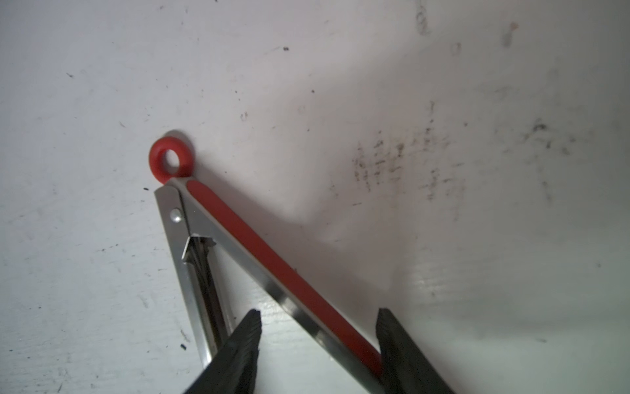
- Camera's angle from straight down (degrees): 15°
